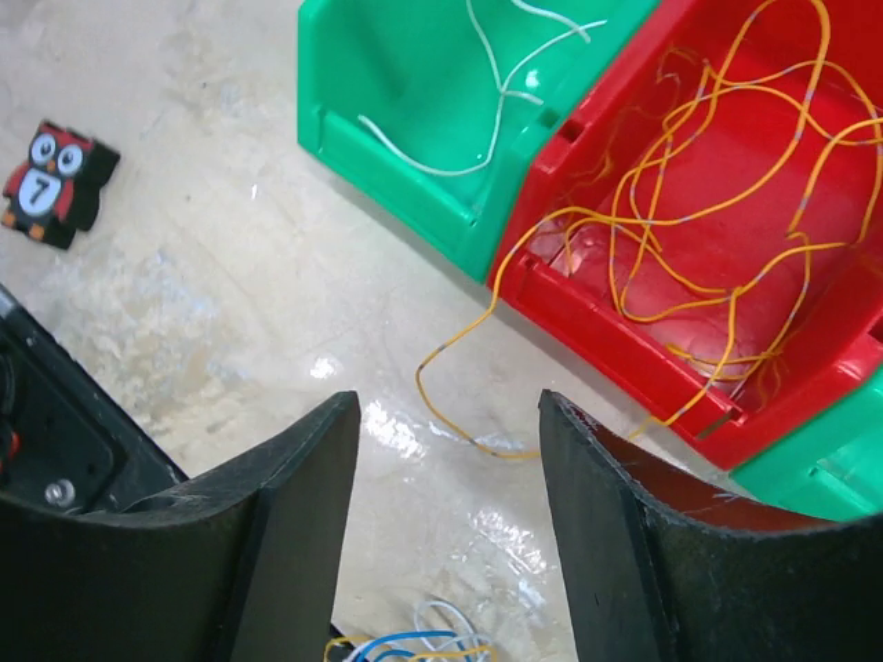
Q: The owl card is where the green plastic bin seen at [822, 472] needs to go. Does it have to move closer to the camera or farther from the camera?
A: farther
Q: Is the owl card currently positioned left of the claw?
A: yep
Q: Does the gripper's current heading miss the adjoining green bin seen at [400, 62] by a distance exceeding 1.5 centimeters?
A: yep
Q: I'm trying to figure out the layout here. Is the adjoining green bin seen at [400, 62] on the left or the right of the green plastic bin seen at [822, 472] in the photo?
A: left
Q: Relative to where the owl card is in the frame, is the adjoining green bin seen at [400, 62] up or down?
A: up
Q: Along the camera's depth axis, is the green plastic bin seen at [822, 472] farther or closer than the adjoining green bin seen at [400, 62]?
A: closer
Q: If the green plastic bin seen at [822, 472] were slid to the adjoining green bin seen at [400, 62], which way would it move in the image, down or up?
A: up
